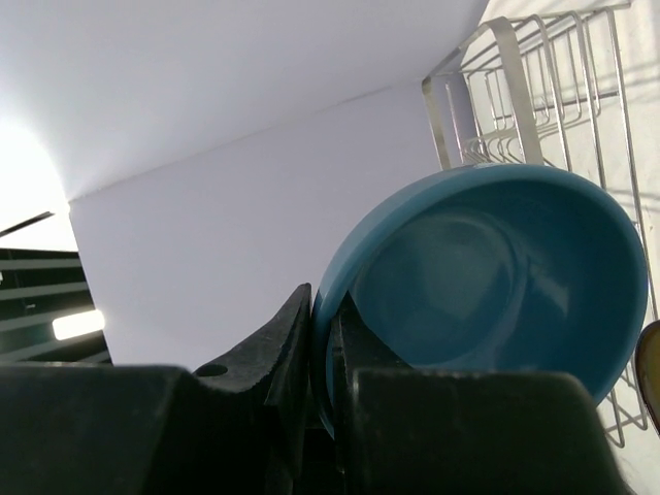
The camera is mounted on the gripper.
Along the camera's viewing axis, the spot at pixel (18, 338) is 213.2 cm out.
The distance of the spot at pixel (18, 338) from the spot at pixel (378, 363) is about 271.2 cm.
From the viewpoint of this photo, the spot at pixel (527, 329) is 17.4 cm away.
The difference in camera distance, the spot at pixel (143, 249) minus the spot at pixel (32, 146), is 27.7 cm.
The spot at pixel (226, 441) lies at roughly 4.4 cm from the camera.
The spot at pixel (143, 249) and the spot at pixel (580, 65) are 82.8 cm apart.
